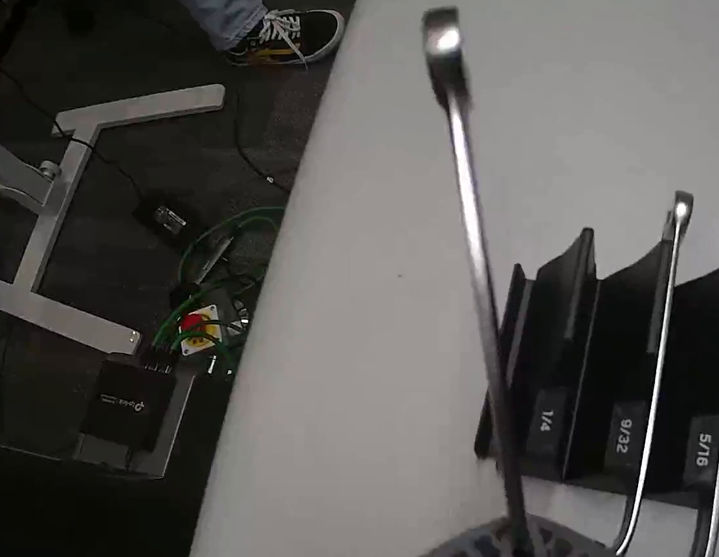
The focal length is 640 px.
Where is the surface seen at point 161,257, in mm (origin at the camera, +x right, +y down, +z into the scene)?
(-409, -46, 1389)

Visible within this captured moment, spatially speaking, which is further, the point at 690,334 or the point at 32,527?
the point at 32,527

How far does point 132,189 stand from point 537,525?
1510mm

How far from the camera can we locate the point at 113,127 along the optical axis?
159.7cm

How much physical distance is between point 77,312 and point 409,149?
132.5 centimetres

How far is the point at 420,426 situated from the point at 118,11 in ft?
6.216

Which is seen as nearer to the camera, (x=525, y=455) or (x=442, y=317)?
(x=525, y=455)

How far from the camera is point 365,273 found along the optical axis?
7.70 inches

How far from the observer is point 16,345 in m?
1.437

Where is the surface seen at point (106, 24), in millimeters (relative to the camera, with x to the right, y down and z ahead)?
(-675, -668, 1774)

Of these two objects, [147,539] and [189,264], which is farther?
[189,264]

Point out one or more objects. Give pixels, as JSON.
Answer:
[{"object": "slim silver wrench", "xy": [466, 166]}]

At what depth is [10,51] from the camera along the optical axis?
1882 mm

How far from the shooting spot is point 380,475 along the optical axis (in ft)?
0.555

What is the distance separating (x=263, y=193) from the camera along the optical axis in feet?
4.502

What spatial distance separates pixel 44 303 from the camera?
4.686 ft

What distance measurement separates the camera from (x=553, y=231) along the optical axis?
0.182m

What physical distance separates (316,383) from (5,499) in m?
0.315
